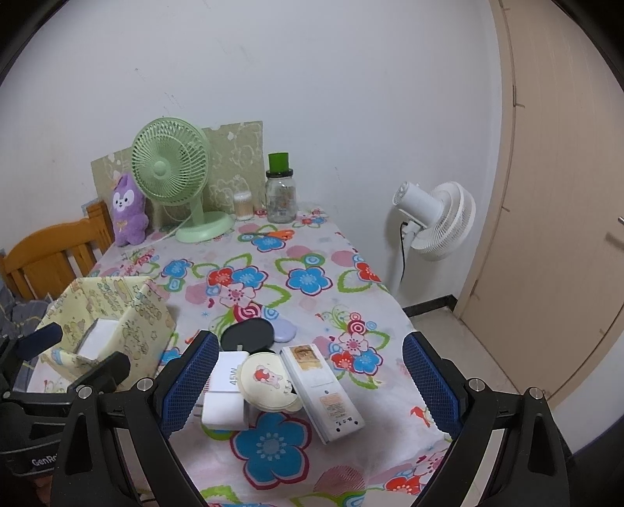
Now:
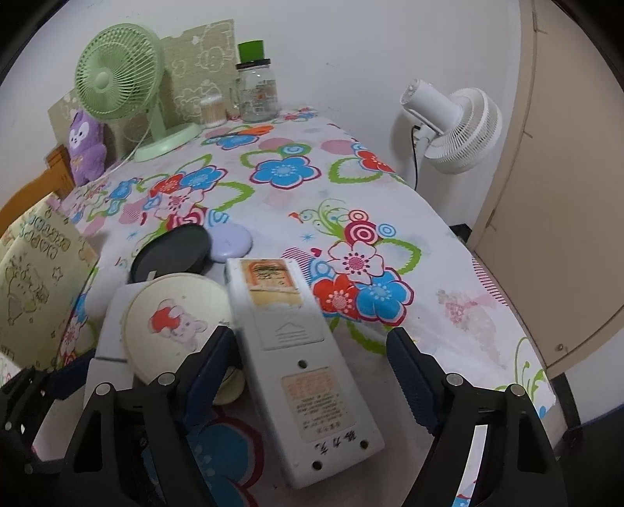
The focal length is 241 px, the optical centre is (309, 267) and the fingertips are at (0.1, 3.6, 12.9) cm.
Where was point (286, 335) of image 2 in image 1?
[318, 380]
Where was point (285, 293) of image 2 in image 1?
[313, 362]
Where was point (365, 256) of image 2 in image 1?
[358, 341]
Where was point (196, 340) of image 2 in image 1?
[278, 383]
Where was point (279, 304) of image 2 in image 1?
[312, 367]
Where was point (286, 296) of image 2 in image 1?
[314, 363]
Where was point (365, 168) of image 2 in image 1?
[361, 279]
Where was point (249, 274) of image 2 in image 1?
[295, 354]
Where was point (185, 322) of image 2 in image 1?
[271, 376]
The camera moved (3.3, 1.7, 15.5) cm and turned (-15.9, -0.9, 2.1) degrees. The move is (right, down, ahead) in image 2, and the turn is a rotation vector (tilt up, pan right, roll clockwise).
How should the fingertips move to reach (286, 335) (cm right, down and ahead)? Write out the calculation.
In image 1: (318, 380)
Lens distortion: too large to triangulate
Estimated depth ≈ 10.8 cm
Right of the camera ≈ -1.1 cm
Down from the camera ≈ 3.2 cm
Offset = (right, down, depth) − fingertips = (-1.1, 3.2, 10.8) − (0.1, 3.6, 12.9) = (-1.2, -0.4, -2.1) cm
If I closed now, would that point be between the fingertips? maybe
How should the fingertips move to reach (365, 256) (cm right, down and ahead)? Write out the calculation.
In image 1: (358, 341)
Lens distortion: too large to triangulate
Estimated depth ≈ 17.1 cm
Right of the camera = (x − centre x) × depth ÷ focal length = (365 − 309) × 17.1 ÷ 241 = 4.0 cm
Down from the camera = (y − centre y) × depth ÷ focal length = (256 − 267) × 17.1 ÷ 241 = -0.8 cm
Offset = (right, down, depth) − fingertips = (4.0, -0.8, 17.1) − (0.1, 3.6, 12.9) = (3.9, -4.4, 4.2) cm
If I closed now, would that point be between the fingertips? no
